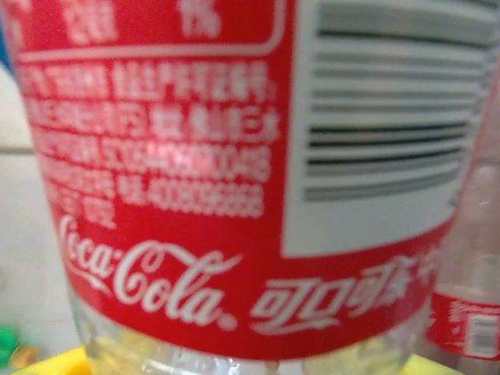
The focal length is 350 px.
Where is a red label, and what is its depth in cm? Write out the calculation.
Location: (470, 329)
Edges: (464, 356), (473, 302)
Size in the image = √((473 - 464)² + (356 - 302)²) = 55 px
Physical size ≈ 4.4 cm
Depth = focal length · physical size / size in the image = 350 · 4.4 / 55 = 28.0 cm
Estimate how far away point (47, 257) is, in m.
0.56
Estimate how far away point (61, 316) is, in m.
0.50
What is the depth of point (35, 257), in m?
0.56
